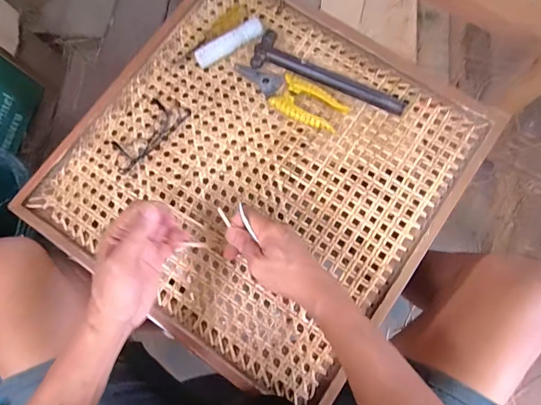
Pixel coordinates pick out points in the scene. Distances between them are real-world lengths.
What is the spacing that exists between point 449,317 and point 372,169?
203mm

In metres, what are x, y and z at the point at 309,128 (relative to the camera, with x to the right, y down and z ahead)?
(0.053, -0.100, 0.493)

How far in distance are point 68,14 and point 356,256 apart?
124.0 centimetres

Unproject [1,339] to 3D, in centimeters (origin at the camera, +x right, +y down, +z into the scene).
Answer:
(-31.7, 16.2, 44.5)

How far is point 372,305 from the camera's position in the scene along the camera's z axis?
436 millimetres

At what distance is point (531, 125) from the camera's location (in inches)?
38.26

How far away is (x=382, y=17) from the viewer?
1048 mm

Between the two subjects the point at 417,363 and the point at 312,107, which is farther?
the point at 312,107

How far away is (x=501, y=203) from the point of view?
2.933ft

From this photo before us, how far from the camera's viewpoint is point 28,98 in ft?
3.45

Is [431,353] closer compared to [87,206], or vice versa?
[431,353]

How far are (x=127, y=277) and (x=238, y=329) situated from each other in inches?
6.54

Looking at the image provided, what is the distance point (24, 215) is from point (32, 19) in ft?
3.38

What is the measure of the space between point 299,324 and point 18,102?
40.45 inches

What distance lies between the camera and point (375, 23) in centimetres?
104.8

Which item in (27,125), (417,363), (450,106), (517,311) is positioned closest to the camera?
(517,311)

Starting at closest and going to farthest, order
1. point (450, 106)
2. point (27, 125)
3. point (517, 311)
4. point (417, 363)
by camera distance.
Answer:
point (517, 311) < point (417, 363) < point (450, 106) < point (27, 125)

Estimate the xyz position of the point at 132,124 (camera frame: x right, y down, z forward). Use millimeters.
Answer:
(-191, -108, 516)

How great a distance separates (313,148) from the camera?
48.7 cm

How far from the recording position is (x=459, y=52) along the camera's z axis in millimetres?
1066

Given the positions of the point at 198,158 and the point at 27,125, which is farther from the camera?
the point at 27,125

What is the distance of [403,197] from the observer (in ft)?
1.52

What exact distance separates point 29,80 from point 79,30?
243mm
